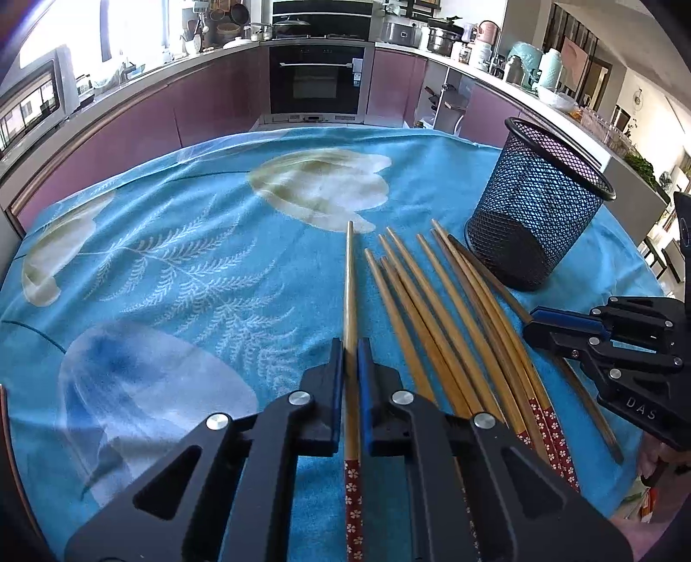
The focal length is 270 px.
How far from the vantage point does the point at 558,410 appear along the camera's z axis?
0.364 ft

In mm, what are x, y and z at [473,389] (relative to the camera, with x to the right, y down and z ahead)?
(66, 58, 121)

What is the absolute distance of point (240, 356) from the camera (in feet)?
0.402

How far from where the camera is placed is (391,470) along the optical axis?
0.314 ft

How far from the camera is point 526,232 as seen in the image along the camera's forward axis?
0.139 m

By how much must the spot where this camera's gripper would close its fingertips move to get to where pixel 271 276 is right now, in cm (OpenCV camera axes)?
(-4.5, -3.6, 2.3)

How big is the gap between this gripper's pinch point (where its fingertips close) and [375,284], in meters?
0.045

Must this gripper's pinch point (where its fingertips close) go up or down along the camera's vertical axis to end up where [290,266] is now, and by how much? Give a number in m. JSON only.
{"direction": "up", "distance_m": 0.042}

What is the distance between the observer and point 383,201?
0.678 ft

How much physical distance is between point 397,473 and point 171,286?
0.164m

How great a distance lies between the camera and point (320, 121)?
2.017m

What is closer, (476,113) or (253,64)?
(476,113)

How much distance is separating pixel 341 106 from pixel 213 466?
94.64 inches

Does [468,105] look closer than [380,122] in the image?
Yes

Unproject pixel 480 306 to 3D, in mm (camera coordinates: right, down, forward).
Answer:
(82, 17, 151)

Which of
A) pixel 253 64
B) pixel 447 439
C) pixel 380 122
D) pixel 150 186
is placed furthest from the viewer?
pixel 380 122

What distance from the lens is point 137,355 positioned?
111 millimetres

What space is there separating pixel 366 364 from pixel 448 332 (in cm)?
6.2

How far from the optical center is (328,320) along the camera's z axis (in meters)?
0.140

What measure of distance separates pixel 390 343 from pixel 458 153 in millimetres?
259

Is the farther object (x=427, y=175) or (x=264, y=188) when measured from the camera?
(x=427, y=175)

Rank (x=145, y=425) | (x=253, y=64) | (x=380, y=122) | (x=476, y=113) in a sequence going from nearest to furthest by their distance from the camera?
(x=145, y=425), (x=476, y=113), (x=253, y=64), (x=380, y=122)

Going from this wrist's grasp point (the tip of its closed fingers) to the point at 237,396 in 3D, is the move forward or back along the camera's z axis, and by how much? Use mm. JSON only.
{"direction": "back", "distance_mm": 21}

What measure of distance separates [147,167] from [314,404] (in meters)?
0.301

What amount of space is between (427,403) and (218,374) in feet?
0.322

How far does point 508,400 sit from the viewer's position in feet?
0.370

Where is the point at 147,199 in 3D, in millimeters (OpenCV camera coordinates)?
(-184, -73, 185)
